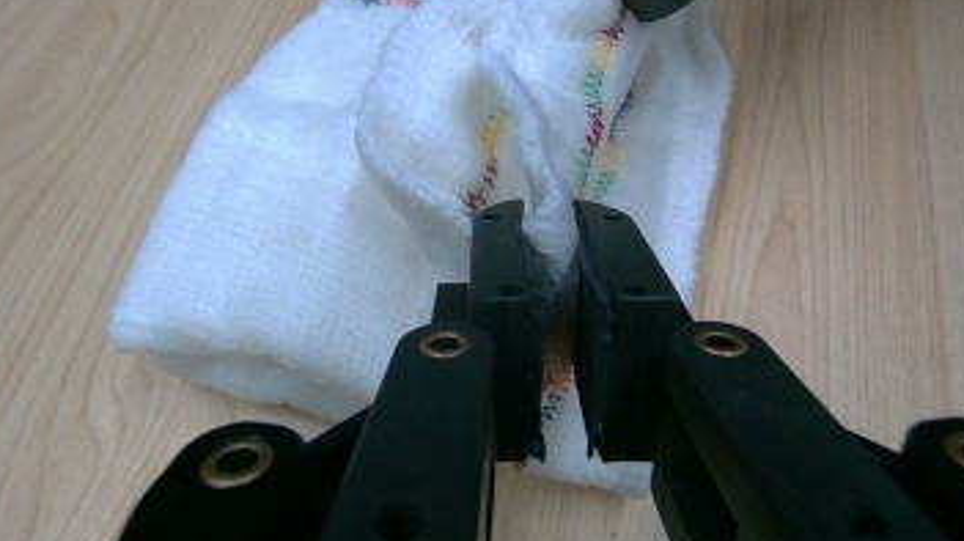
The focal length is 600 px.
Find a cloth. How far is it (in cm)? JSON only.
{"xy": [341, 201], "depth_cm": 12.7}
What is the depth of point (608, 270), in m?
0.08
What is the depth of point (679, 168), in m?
0.16
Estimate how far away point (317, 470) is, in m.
0.07
